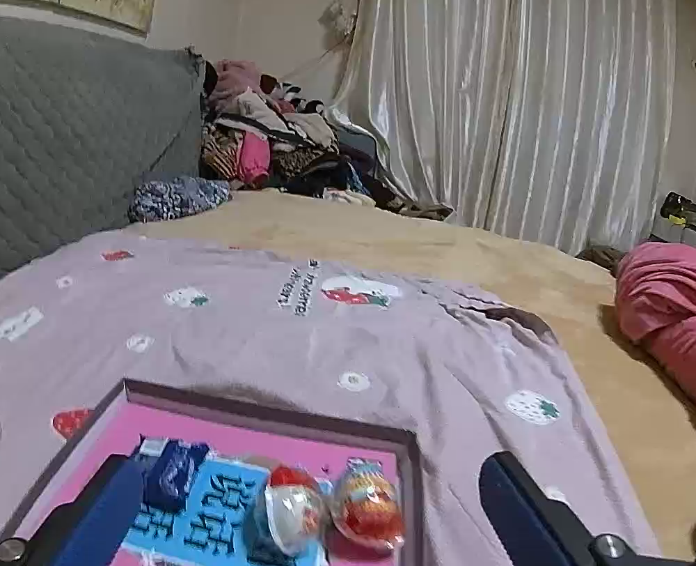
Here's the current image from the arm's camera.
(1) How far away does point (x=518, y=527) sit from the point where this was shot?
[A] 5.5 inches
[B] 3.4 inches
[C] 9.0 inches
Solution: B
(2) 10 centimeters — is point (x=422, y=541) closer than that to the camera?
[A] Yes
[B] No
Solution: B
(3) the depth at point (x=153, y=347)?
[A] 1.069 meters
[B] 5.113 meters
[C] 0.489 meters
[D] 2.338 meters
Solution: C
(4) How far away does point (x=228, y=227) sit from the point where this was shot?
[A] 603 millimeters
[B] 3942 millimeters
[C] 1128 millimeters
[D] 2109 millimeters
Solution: C
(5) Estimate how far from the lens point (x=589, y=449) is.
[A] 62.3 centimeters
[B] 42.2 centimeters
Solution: B
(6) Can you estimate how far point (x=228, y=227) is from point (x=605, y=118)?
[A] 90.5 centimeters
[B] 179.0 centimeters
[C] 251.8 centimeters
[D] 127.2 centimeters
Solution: C
